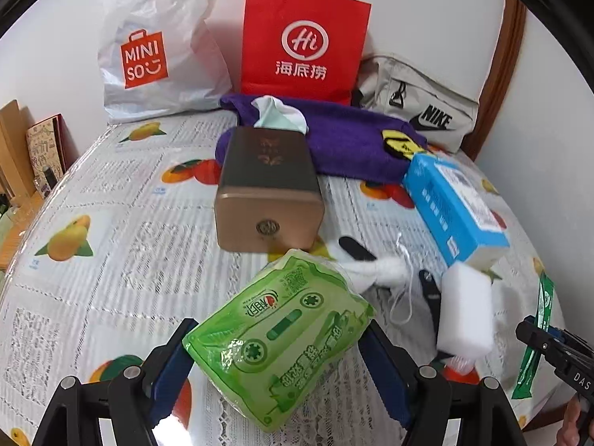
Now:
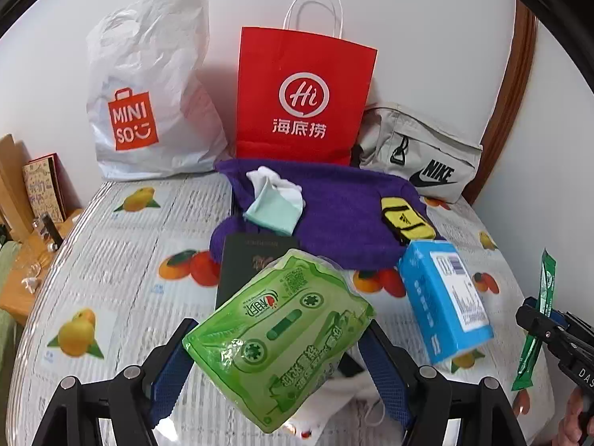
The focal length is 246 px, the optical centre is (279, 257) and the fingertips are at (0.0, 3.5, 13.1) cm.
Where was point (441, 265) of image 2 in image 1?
[446, 174]
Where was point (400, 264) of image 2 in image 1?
[406, 179]
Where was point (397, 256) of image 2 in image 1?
[402, 172]
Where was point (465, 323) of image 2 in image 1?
[479, 223]
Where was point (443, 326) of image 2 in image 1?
[458, 223]
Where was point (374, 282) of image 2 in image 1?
[382, 192]
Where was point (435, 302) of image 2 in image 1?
[446, 203]
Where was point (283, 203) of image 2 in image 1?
[288, 123]
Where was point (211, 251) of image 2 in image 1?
[216, 155]
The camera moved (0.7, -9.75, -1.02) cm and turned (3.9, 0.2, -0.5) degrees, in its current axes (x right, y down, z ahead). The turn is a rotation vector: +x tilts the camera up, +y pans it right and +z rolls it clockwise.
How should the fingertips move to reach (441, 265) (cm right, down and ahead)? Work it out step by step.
Match in image 1: (446, 174)
Lens distortion: too large to triangulate
Depth ≈ 26.5 cm
Right of the camera ≈ 20.7 cm
Down from the camera ≈ 0.9 cm
From the fingertips = (right, down, depth) - fingertips = (20.7, 0.9, 26.5) - (0.0, 3.5, 13.1) = (20.7, -2.6, 13.4) cm
Between the fingers? no
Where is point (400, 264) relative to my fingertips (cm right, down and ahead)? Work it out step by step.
Match in image 1: (406, 179)
Lens distortion: too large to triangulate
Depth ≈ 31.5 cm
Right of the camera ≈ 17.0 cm
Down from the camera ≈ 0.9 cm
From the fingertips = (right, down, depth) - fingertips = (17.0, 0.9, 31.5) - (0.0, 3.5, 13.1) = (17.0, -2.6, 18.4) cm
Between the fingers? no
